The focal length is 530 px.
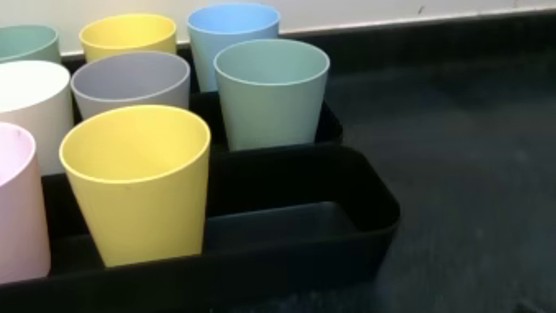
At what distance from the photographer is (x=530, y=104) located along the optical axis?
18.87 inches

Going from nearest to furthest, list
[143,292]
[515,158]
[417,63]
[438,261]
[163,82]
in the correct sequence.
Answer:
[143,292] < [438,261] < [163,82] < [515,158] < [417,63]

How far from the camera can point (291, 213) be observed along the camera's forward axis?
0.346 meters

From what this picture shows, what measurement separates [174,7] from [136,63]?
117mm

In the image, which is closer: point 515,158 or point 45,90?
point 45,90

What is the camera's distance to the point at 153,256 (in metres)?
0.263

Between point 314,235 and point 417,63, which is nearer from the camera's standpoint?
point 314,235

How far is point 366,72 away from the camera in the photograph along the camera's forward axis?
51.9cm

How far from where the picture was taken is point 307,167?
33.6 centimetres

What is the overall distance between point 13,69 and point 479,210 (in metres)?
0.320

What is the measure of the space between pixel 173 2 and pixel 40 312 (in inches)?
11.23

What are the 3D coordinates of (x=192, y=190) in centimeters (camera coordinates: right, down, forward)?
(-4.1, 1.7, 25.3)

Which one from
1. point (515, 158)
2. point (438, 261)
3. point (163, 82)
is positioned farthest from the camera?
point (515, 158)

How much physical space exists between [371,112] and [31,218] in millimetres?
294

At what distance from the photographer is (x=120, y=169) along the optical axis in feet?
0.922

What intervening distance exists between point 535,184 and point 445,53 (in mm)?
194

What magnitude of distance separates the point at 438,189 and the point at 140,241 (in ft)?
0.694

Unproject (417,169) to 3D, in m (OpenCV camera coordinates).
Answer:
(0.098, 0.009, 0.392)

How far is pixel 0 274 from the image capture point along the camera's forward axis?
249 millimetres

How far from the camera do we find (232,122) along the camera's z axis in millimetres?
343

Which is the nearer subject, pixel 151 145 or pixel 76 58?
pixel 151 145

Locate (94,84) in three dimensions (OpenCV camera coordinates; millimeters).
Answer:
(-123, -48, 346)

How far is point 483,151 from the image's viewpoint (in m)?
0.414
